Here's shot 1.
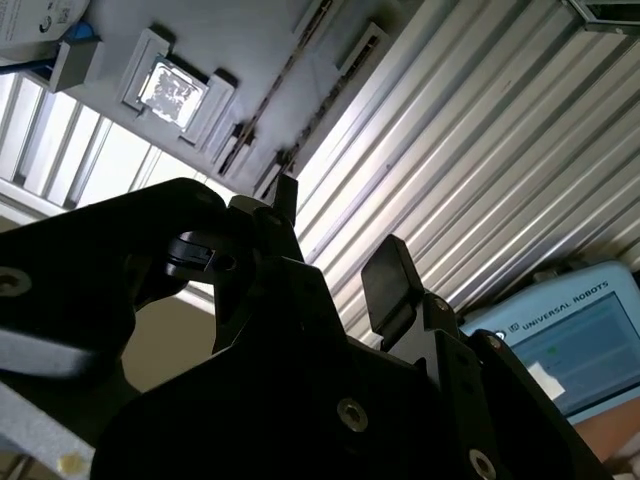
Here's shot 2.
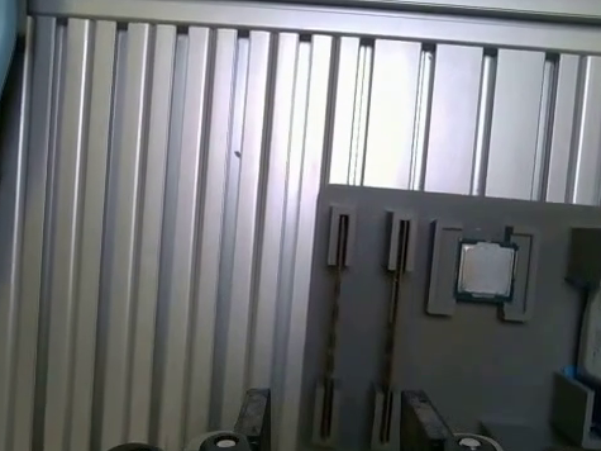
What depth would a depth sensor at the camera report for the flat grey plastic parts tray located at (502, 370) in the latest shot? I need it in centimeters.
About 31.3 centimetres
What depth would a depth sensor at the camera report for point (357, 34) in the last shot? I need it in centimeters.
About 32.5 centimetres
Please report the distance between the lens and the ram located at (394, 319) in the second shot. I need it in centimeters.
About 31.2 centimetres
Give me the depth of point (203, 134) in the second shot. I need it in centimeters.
About 32.7 centimetres
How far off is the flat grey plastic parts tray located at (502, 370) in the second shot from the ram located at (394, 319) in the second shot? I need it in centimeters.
About 7.7 centimetres
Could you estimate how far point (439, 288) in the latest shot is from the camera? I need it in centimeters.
About 30.5 centimetres
